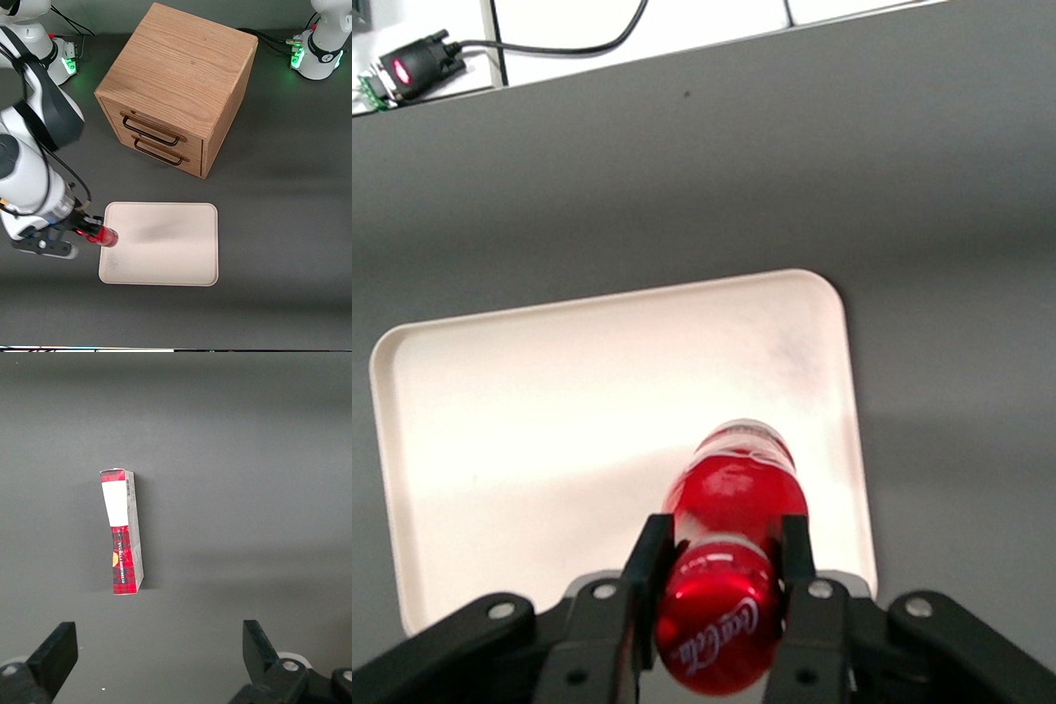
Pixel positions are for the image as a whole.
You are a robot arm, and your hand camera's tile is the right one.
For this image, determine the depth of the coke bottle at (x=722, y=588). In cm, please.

10.9 cm.

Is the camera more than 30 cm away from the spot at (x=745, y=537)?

No.

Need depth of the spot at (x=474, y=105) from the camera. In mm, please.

462 mm.

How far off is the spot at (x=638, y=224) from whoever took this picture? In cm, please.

44.1 cm.

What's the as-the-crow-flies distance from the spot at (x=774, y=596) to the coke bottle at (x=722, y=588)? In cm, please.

1.1 cm.

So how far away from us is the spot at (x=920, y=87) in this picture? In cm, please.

40.6 cm.

